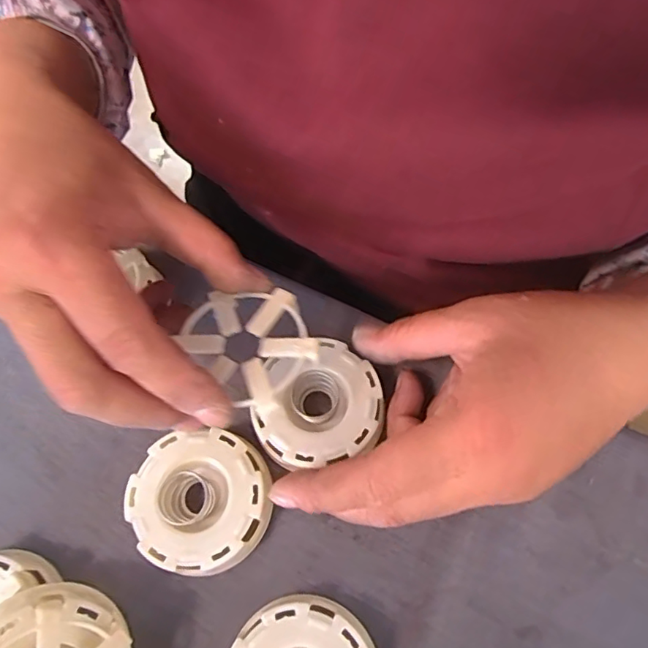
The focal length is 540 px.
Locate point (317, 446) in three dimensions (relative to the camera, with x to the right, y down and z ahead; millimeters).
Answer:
(-3, 58, 255)

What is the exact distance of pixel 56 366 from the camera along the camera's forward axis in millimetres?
184

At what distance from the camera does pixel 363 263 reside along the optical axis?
0.298 m

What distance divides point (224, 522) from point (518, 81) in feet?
0.693

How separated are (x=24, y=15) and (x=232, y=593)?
0.281 m

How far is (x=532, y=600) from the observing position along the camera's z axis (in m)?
0.242

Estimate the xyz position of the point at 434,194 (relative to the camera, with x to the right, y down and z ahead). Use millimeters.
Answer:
(41, -49, 203)

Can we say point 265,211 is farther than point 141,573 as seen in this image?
Yes

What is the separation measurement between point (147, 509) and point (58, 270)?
12.4 cm

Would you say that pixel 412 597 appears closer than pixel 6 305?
No

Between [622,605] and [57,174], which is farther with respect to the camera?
[622,605]

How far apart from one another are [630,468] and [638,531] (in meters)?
0.029

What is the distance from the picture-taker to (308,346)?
0.734 ft

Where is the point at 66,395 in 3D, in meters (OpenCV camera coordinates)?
(-0.089, 0.025, 0.187)

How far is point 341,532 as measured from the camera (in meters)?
0.257

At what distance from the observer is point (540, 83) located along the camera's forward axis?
16.5cm

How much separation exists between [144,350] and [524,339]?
0.143 meters

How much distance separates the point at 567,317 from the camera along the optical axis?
21.2cm

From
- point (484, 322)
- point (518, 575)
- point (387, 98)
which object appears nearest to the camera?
point (387, 98)

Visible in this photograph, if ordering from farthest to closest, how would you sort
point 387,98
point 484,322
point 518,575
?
1. point 518,575
2. point 484,322
3. point 387,98

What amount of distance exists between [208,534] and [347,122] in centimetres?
18.5

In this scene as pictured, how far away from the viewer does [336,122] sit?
19.5 cm

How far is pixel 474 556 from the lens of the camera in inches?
9.76
